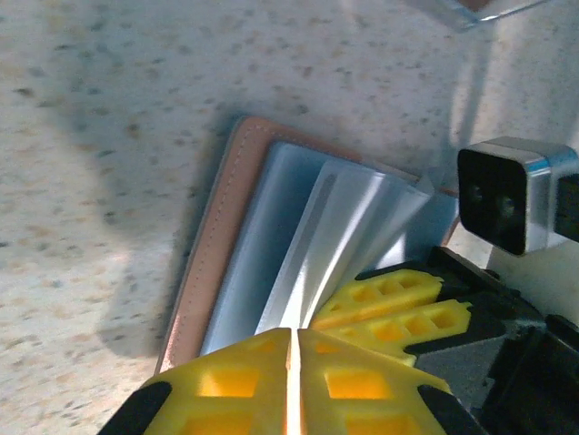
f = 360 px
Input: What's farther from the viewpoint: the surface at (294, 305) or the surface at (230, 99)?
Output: surface at (294, 305)
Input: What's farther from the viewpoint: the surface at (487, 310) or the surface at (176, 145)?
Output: surface at (487, 310)
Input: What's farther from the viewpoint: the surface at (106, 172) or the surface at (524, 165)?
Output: surface at (524, 165)
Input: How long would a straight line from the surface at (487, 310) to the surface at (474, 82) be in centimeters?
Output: 10.8
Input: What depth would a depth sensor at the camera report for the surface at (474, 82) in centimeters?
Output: 17.0
